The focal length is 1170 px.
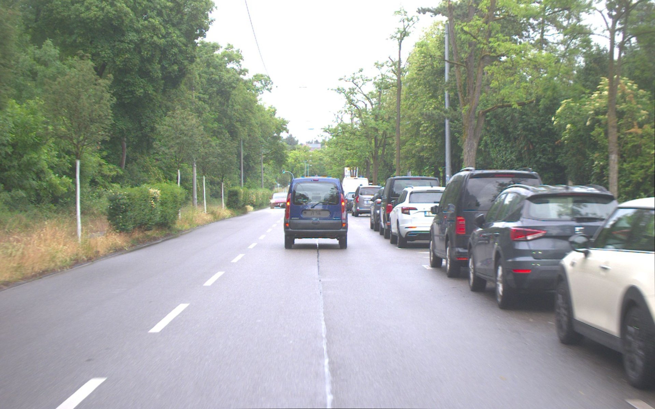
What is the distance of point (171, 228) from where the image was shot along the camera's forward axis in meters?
40.9

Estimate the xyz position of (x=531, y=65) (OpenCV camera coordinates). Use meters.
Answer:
(7.01, -4.56, 39.77)

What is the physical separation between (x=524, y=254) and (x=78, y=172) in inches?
1617

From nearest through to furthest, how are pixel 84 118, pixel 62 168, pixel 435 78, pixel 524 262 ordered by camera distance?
pixel 524 262
pixel 84 118
pixel 62 168
pixel 435 78

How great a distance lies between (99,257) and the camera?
86.9 ft

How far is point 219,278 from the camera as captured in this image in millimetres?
19534

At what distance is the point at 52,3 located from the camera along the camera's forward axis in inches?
2545

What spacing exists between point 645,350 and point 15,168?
4273cm

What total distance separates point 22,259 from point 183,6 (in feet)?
158

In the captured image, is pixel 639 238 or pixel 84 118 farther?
pixel 84 118

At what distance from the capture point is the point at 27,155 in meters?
47.1

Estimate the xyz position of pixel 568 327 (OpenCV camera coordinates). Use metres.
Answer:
(2.36, 1.22, 11.34)

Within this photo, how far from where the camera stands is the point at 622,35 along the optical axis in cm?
2075

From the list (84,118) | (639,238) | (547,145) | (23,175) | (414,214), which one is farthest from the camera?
(23,175)

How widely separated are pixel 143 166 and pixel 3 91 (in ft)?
179

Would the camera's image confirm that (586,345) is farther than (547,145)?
No

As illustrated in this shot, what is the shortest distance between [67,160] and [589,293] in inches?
1579

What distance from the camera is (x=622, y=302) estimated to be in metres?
9.32

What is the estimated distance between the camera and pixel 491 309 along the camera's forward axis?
1461 cm

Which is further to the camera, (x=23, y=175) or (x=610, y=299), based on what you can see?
(x=23, y=175)

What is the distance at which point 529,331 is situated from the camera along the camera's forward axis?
41.4ft

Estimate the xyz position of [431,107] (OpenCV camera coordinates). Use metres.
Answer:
(6.70, -5.88, 74.11)

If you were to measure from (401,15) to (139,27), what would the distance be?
1692 centimetres
